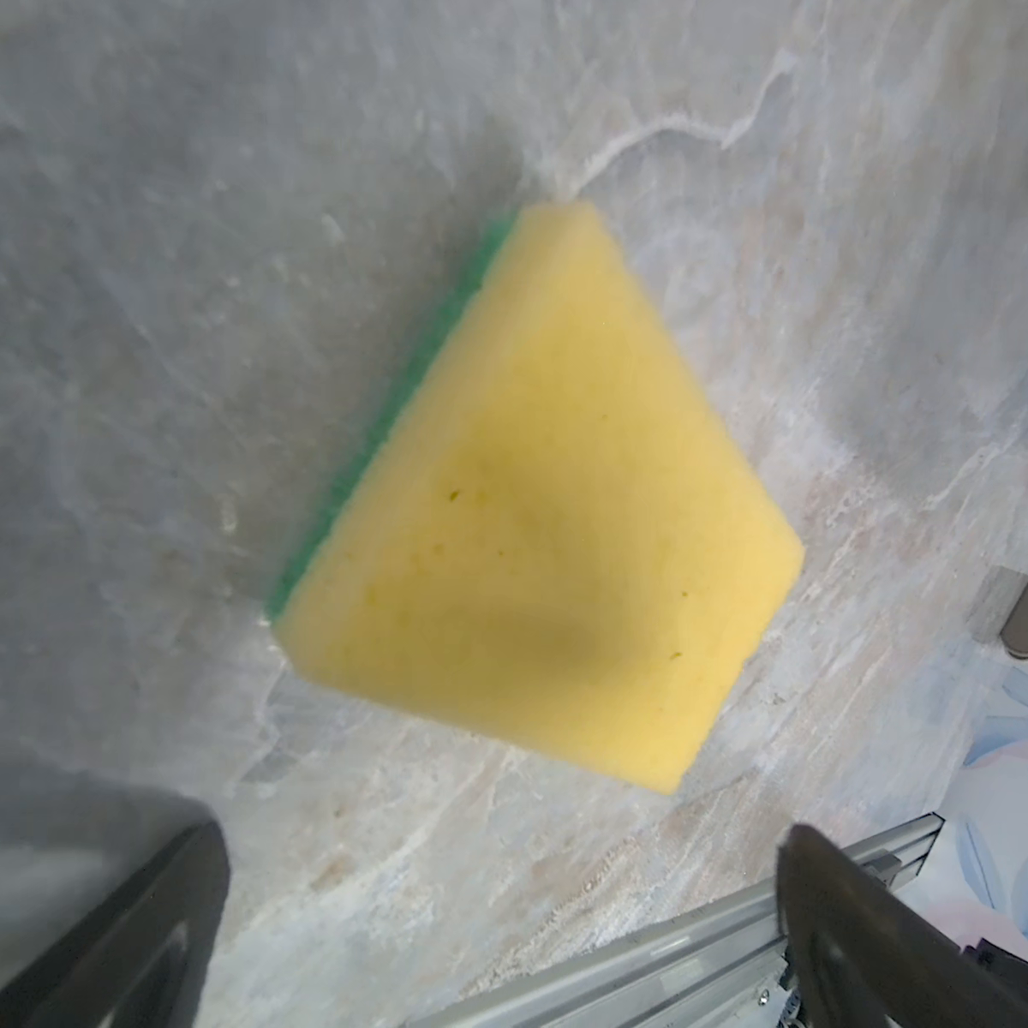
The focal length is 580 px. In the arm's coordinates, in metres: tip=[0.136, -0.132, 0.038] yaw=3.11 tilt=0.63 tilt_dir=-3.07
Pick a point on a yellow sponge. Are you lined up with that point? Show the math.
Yellow sponge: pixel (544, 580)
Spot straight below the gripper: (406, 745)
Gap right in the picture ≈ 0.016 m
Gap up in the picture ≈ 0.040 m
Picture right, in the arm's axes = (cos(yaw), sin(yaw)) = (cos(3.11), sin(3.11)) = (-1.000, 0.032)
Picture up, in the arm's axes = (-sin(yaw), cos(yaw)) = (-0.032, -1.000)
Move = gap right · picture right + gap up · picture up = 0.016 · (-1.000, 0.032) + 0.040 · (-0.032, -1.000) = (-0.017, -0.039) m
Goal = tip + move = (0.136, -0.132) + (-0.017, -0.039) = (0.119, -0.171) m
Length of the move = √((-0.017)² + (-0.039)²) = 0.043 m
Lined up (within 0.02 m)? 0.043 ≥ 0.02, so no
